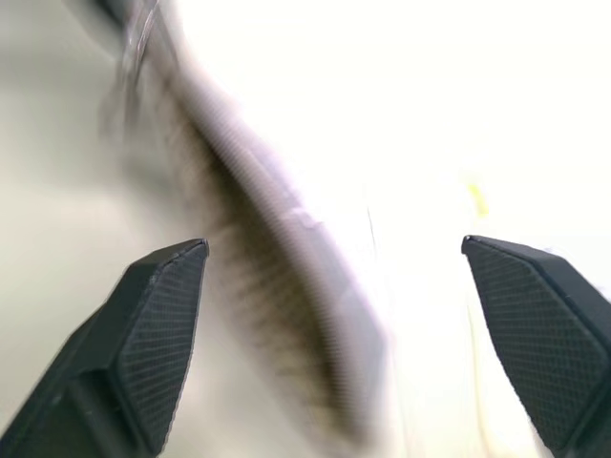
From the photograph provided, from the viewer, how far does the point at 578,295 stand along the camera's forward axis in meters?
0.066

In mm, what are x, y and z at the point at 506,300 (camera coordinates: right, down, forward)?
(45, 16, 82)

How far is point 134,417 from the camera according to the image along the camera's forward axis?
0.062 metres

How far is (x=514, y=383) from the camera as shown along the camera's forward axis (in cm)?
8.0

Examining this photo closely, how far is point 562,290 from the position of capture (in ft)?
0.218

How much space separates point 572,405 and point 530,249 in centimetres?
3.3

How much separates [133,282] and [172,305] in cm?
1.0

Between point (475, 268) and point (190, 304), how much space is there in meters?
0.073

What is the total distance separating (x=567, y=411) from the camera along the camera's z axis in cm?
6.4

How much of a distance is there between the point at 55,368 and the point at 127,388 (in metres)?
0.011

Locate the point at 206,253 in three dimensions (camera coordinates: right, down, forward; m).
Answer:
(-0.026, 0.007, 0.105)

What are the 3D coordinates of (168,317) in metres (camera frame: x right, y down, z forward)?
(-0.026, 0.018, 0.075)

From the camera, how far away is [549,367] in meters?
0.068

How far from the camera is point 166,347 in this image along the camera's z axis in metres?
0.073

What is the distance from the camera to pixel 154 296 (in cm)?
6.9

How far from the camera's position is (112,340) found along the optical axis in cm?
6.0
